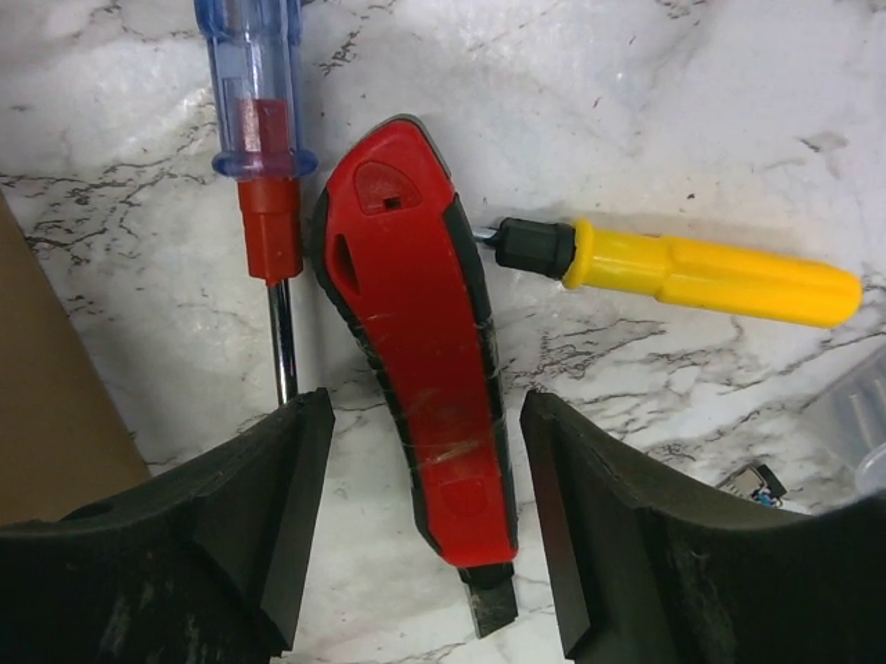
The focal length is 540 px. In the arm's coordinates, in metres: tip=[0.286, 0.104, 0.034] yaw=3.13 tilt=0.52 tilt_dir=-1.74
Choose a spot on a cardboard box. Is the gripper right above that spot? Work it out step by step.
Cardboard box: at (69, 455)
Spot straight below the gripper: (426, 407)
Gap right in the picture ≈ -0.092 m
Gap up in the picture ≈ -0.004 m
Picture right, in the arm's axes = (cos(yaw), sin(yaw)) = (cos(3.13), sin(3.13)) = (-1.000, 0.012)
Picture up, in the arm's axes = (-sin(yaw), cos(yaw)) = (-0.012, -1.000)
Move = gap right × picture right + gap up × picture up = -0.092 × (-1.000, 0.012) + (-0.004) × (-0.012, -1.000) = (0.092, 0.003) m
New position = tip + move = (0.286, 0.104) + (0.092, 0.003) = (0.378, 0.107) m
Length of the move = √(0.092² + 0.003²) = 0.092 m
Lined up (within 0.02 m)? 0.092 ≥ 0.02, so no
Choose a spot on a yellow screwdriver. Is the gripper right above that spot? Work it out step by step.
Yellow screwdriver: at (690, 273)
Spot straight below the gripper: (426, 407)
Gap right in the picture ≈ 0.069 m
Gap up in the picture ≈ 0.036 m
Picture right, in the arm's axes = (cos(yaw), sin(yaw)) = (cos(3.13), sin(3.13)) = (-1.000, 0.012)
Picture up, in the arm's axes = (-sin(yaw), cos(yaw)) = (-0.012, -1.000)
Move = gap right × picture right + gap up × picture up = 0.069 × (-1.000, 0.012) + 0.036 × (-0.012, -1.000) = (-0.069, -0.035) m
New position = tip + move = (0.286, 0.104) + (-0.069, -0.035) = (0.217, 0.069) m
Length of the move = √((-0.069)² + (-0.035)²) = 0.077 m
Lined up (within 0.02 m)? 0.077 ≥ 0.02, so no
